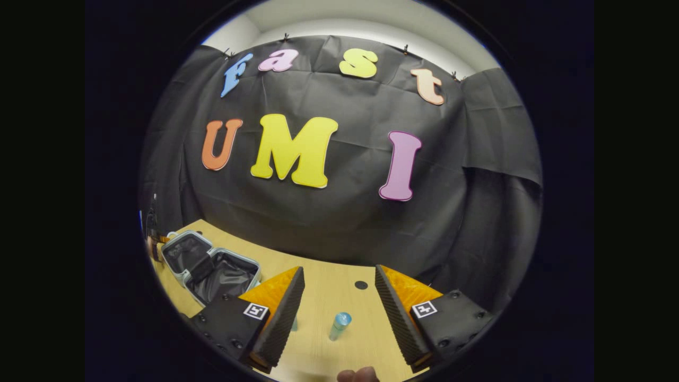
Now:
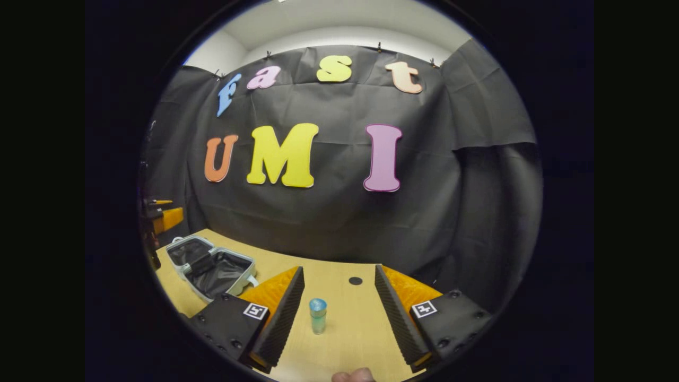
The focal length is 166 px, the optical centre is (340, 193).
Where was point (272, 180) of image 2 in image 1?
[281, 176]
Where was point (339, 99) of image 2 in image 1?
[362, 97]
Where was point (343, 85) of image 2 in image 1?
[366, 82]
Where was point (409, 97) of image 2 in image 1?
[431, 107]
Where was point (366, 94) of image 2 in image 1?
[390, 97]
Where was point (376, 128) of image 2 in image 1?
[398, 136]
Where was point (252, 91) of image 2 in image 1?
[264, 73]
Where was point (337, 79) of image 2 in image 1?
[361, 75]
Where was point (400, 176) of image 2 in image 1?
[414, 187]
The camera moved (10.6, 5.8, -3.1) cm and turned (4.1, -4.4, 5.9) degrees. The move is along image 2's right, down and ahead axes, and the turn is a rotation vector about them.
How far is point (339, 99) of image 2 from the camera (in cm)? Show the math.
Match in image 1: (362, 97)
Lens distortion: too large to triangulate
Depth ≈ 67.9 cm
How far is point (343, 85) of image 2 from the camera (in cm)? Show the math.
Match in image 1: (366, 82)
Lens distortion: too large to triangulate
Depth ≈ 67.3 cm
